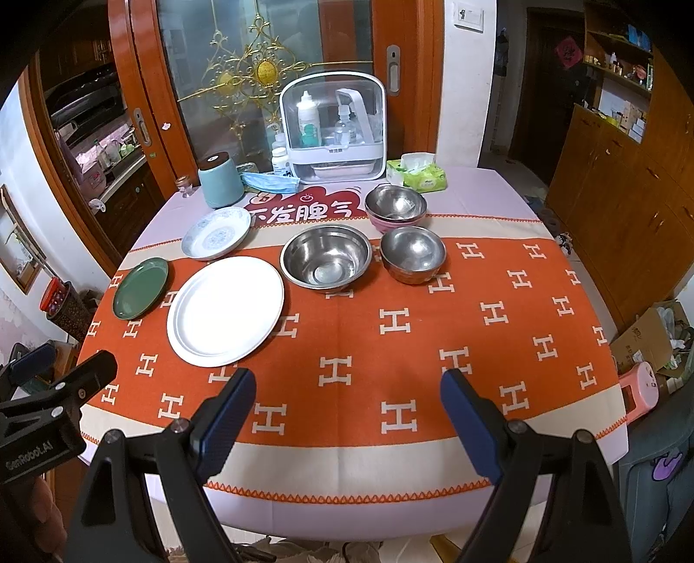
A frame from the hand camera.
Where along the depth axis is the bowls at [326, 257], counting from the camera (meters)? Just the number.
0.483
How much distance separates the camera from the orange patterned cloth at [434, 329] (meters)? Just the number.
0.389
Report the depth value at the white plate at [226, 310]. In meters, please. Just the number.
0.427
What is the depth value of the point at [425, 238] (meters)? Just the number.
0.437
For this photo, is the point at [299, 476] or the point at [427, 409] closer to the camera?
point at [299, 476]
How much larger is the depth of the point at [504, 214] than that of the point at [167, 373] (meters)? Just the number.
0.207
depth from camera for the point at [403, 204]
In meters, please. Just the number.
0.510
